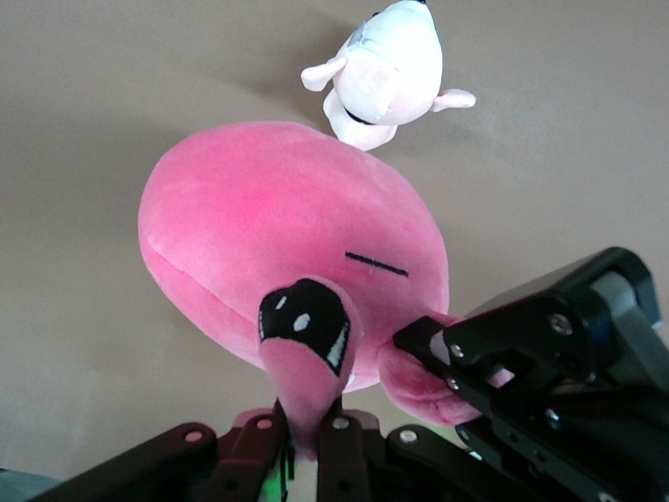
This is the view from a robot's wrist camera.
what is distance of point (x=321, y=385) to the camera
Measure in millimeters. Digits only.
127
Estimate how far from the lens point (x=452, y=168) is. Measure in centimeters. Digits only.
55
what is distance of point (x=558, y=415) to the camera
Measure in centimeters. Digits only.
13
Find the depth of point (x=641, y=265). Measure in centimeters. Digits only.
12
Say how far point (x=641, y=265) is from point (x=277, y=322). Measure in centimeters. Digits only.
12
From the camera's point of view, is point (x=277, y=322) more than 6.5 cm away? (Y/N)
Y.
